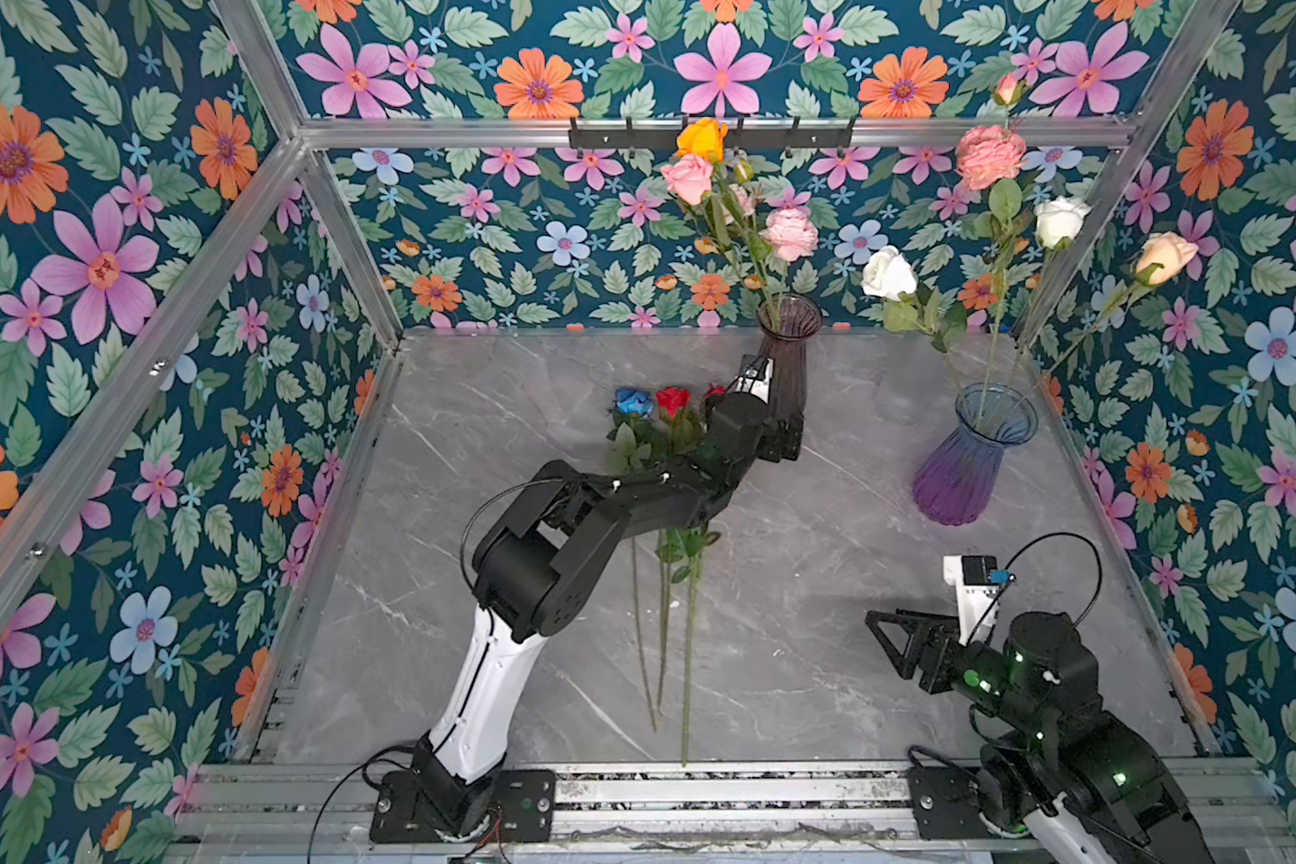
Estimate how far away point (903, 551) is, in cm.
95.9
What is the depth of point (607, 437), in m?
1.069
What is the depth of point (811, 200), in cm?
106.0
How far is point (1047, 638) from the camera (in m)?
0.593
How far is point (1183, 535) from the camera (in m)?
0.895
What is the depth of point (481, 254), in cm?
112.7
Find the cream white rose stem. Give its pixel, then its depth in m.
(1164, 254), 0.718 m
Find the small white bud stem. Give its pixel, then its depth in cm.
(1059, 219), 74.7 cm
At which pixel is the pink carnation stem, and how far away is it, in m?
(993, 161), 0.758 m
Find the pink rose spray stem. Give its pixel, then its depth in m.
(691, 180), 0.804 m
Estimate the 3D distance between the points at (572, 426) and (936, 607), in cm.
60.2
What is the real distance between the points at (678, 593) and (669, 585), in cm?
1.7
